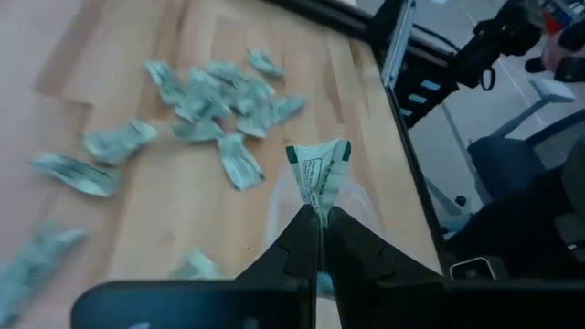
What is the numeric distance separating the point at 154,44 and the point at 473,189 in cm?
202.7

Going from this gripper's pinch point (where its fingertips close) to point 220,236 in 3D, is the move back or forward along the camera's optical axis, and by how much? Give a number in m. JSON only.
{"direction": "forward", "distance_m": 0.129}

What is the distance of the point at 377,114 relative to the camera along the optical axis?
1.406 feet

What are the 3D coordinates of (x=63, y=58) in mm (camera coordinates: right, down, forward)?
(-205, -97, 260)

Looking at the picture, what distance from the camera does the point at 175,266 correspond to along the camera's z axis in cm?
21.2

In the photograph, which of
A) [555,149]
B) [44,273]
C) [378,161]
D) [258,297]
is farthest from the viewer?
[555,149]

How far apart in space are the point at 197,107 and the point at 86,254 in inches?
5.65

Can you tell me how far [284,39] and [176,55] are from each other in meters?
0.167

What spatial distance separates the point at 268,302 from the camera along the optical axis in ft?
0.115

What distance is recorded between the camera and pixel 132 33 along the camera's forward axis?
0.309 m

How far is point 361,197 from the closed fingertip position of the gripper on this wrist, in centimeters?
22.9

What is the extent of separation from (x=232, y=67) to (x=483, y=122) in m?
2.667

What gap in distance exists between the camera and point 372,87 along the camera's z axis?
1.517 ft

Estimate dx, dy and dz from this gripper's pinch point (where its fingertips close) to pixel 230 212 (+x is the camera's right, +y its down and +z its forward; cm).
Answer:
(-6.5, 1.9, 14.3)

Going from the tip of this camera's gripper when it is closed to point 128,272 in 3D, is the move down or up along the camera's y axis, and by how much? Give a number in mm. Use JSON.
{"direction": "down", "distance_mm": 52}

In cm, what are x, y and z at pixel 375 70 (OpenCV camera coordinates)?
(13.4, -16.2, 49.5)

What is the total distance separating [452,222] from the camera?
1.468m

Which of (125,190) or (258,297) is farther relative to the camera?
(125,190)

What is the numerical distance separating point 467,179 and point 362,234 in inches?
84.00

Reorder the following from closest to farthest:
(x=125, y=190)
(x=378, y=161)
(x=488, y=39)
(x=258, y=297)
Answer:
(x=258, y=297)
(x=125, y=190)
(x=378, y=161)
(x=488, y=39)

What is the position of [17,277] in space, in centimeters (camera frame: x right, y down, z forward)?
(-15.6, 6.2, 16.5)

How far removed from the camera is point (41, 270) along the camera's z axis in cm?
17.3

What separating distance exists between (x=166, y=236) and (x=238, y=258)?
0.057 metres

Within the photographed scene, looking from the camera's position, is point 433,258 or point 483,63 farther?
point 483,63

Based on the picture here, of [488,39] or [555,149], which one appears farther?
[555,149]

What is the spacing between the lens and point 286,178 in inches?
11.72

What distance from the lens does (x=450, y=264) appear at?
324mm
